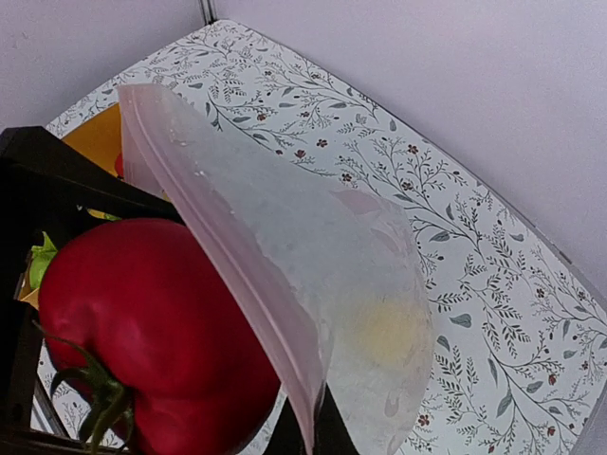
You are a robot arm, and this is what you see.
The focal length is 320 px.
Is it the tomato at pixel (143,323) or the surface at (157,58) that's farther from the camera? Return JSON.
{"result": "surface at (157,58)"}
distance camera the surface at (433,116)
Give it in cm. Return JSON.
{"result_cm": 48.0}
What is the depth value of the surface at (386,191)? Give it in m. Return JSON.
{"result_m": 0.452}
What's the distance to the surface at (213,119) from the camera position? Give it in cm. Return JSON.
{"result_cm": 52.3}
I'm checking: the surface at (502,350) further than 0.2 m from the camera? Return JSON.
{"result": true}
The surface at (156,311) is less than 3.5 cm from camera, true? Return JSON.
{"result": false}
